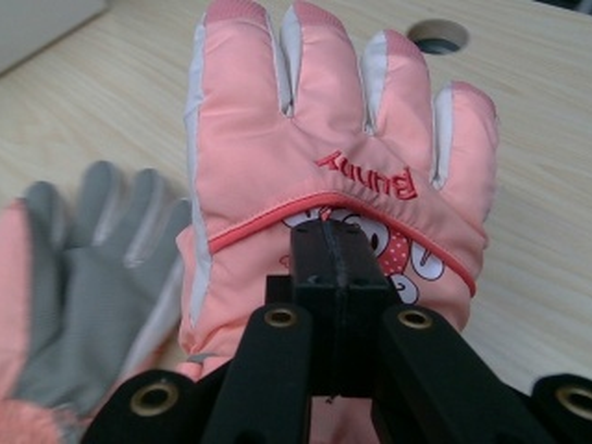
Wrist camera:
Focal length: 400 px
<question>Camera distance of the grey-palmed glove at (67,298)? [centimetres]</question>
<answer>Its depth is about 21.5 centimetres.</answer>
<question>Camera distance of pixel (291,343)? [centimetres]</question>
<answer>Its depth is about 6.3 centimetres.</answer>
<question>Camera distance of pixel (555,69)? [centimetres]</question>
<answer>Its depth is about 29.9 centimetres.</answer>
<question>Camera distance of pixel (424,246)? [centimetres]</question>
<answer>Its depth is about 11.8 centimetres.</answer>
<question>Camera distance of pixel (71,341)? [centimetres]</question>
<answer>Its depth is about 20.1 centimetres.</answer>
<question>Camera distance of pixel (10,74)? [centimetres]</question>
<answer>Its depth is about 36.3 centimetres.</answer>
